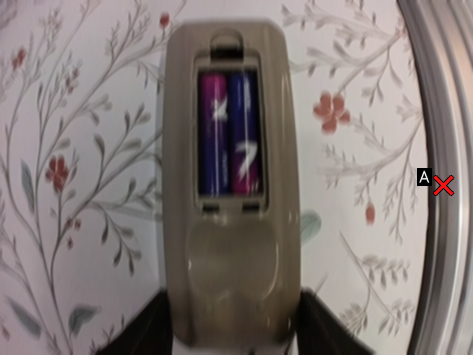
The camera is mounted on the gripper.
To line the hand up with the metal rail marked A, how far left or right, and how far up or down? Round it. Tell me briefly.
Correction is 0.12 m to the right and 0.04 m up.
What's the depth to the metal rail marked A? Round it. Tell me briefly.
That's 0.11 m.
